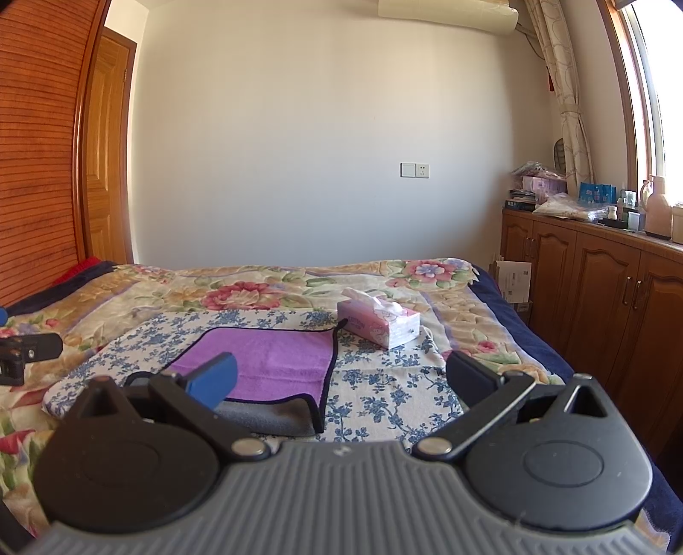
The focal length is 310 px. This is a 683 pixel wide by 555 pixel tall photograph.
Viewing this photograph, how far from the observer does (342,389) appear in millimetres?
451

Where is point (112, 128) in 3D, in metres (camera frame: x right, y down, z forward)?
(-1.537, -1.010, 1.505)

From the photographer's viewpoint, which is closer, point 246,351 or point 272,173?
point 246,351

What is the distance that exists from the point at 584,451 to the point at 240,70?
2182mm

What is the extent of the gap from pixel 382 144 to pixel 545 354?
4.995 feet

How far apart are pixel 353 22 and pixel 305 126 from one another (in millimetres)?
794

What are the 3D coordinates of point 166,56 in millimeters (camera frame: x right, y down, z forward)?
(-1246, -1573, 1545)

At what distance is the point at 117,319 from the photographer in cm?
71.2

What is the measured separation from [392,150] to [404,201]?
31.3 cm

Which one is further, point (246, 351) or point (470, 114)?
point (470, 114)

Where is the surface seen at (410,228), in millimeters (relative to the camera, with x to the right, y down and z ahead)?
(399, -307, 1855)

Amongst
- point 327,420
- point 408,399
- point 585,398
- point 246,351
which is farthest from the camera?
point 246,351

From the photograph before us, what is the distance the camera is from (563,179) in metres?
1.379

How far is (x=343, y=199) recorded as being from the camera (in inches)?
71.78

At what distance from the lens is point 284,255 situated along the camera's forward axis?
1926mm

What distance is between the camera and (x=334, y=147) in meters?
1.742

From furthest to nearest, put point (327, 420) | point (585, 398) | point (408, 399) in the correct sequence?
point (408, 399)
point (327, 420)
point (585, 398)

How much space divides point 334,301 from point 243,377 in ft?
1.458

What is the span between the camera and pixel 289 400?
1.264 ft

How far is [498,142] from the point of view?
1677 millimetres

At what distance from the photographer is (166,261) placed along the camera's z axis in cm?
196.1

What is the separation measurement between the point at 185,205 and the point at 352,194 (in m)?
1.088

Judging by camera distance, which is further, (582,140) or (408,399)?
(582,140)
